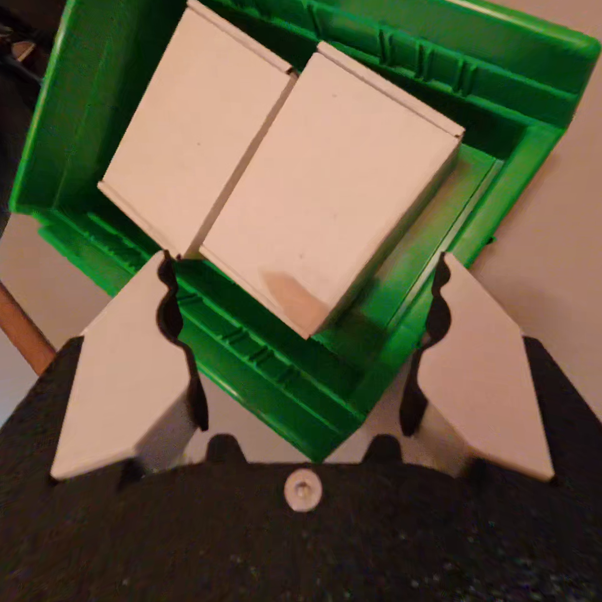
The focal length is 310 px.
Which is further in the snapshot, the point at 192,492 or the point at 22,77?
the point at 22,77

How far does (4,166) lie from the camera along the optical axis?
1496mm

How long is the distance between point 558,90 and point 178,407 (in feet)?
0.624

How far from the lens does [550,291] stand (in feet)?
0.665

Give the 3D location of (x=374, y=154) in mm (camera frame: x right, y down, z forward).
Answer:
(44, -89, 177)

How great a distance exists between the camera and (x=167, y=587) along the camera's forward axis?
44 mm

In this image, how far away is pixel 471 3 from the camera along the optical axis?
11.4 centimetres

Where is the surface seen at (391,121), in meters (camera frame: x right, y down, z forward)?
(0.053, -0.106, 0.171)

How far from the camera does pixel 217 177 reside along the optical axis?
0.215m

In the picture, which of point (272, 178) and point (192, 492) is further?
point (272, 178)

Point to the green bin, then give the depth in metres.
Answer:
(456, 41), 0.132 metres

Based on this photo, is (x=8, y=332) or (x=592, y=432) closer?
(x=592, y=432)

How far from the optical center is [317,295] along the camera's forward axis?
0.202 m

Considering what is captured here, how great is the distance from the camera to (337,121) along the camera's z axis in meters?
0.181

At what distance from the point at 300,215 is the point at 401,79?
0.332ft

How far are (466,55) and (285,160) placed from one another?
4.31 inches

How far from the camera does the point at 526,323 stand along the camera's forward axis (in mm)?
210

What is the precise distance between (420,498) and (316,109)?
0.664 ft
